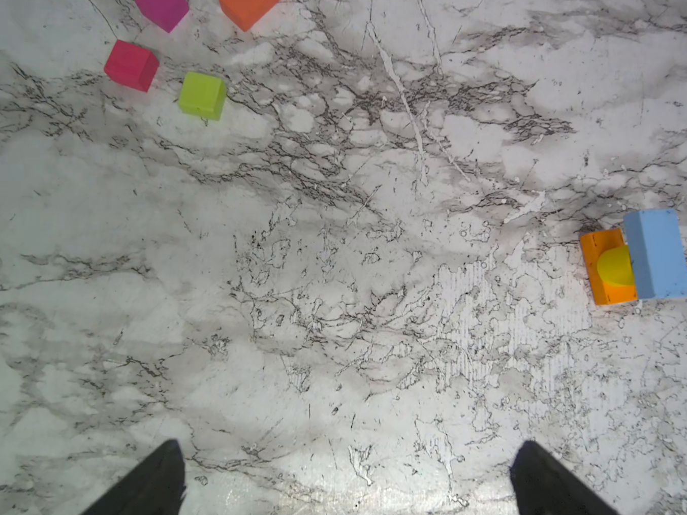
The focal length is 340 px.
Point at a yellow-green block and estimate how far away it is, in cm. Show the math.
Position in the image: (202, 91)
Edges: (197, 115), (208, 75)
Size in the image = √((208 - 197)² + (115 - 75)²) = 41 px
Physical size ≈ 3.3 cm
Depth = focal length · physical size / size in the image = 340 · 3.3 / 41 = 27.4 cm
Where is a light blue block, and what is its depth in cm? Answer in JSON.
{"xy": [653, 233], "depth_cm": 24.4}
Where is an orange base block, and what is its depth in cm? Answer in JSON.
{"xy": [598, 242], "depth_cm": 29.0}
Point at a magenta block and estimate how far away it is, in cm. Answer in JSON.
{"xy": [161, 2], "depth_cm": 29.8}
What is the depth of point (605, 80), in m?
0.331
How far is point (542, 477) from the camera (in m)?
0.081
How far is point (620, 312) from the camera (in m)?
0.297
